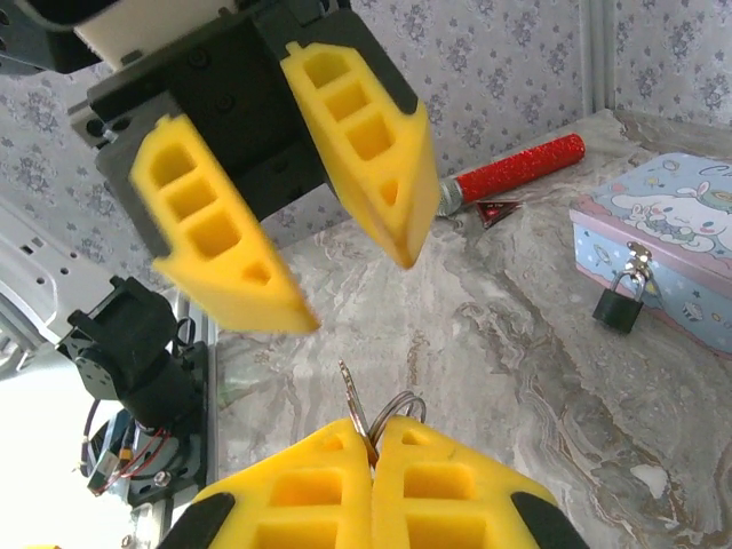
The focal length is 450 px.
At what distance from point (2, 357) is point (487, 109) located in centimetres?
85.6

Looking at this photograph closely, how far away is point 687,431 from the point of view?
29.6 cm

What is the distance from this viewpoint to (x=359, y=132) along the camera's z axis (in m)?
0.11

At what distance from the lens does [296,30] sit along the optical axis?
0.408ft

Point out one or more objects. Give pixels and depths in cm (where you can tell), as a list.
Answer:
- marbled tabletop (503, 343): 40.8 cm
- key (352, 400)
- pale blue tin (675, 246): 33.2 cm
- padlock (621, 300): 36.9 cm
- red cylinder (520, 166): 60.8 cm

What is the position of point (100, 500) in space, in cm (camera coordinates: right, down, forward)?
(-24.7, 20.8, 40.8)

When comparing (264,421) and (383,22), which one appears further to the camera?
(383,22)

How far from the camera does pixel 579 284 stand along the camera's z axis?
1.439 ft

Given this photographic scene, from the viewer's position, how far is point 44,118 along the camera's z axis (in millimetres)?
575

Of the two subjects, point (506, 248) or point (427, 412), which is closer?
point (427, 412)

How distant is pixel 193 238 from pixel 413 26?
66.5 centimetres

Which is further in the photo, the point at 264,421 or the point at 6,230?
the point at 264,421

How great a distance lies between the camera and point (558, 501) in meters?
0.29

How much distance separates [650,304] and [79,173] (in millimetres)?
704

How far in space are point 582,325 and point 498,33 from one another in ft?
1.72

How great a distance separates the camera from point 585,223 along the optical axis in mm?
407

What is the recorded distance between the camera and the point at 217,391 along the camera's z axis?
477 millimetres

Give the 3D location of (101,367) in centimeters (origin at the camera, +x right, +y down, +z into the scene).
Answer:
(-22.1, 7.7, 36.8)
